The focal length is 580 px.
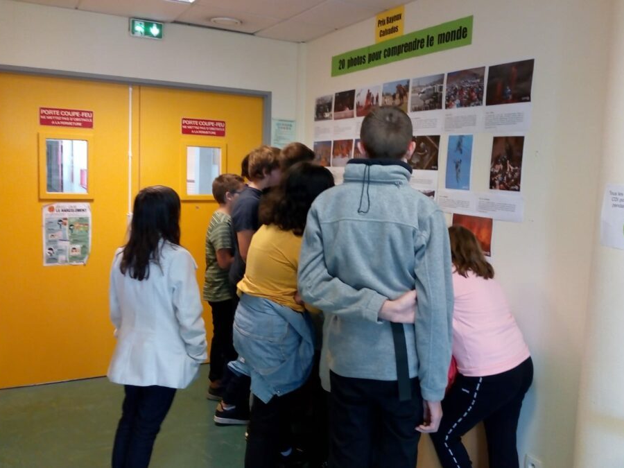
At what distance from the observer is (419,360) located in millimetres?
1750

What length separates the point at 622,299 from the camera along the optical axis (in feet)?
5.82

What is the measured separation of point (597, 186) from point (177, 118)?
291 centimetres

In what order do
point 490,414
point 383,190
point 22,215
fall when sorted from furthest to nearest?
point 22,215 > point 490,414 > point 383,190

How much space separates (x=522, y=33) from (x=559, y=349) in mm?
1325

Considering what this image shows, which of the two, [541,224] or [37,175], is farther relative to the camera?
[37,175]

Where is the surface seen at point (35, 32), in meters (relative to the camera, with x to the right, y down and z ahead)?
(-1.66, -1.21, 3.56)

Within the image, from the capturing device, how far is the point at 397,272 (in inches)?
69.1

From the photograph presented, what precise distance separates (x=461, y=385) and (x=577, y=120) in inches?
43.4

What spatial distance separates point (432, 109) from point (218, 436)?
6.82 ft

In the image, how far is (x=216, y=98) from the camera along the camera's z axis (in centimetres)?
419

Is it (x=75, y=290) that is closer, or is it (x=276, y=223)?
(x=276, y=223)

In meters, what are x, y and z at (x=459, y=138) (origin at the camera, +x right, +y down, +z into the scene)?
(0.71, -0.46, 2.79)

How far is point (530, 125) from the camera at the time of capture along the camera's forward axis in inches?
94.3

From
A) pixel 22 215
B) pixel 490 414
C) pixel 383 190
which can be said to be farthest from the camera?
pixel 22 215

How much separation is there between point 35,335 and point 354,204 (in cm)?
289

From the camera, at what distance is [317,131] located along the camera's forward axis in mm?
4110

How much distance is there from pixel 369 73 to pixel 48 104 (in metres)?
2.02

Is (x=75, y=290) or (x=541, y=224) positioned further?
(x=75, y=290)

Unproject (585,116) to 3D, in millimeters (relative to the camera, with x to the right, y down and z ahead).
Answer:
(1035, -446, 2166)

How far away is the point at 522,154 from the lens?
2434mm

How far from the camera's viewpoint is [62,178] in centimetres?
379

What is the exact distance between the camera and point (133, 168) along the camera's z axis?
3986 mm
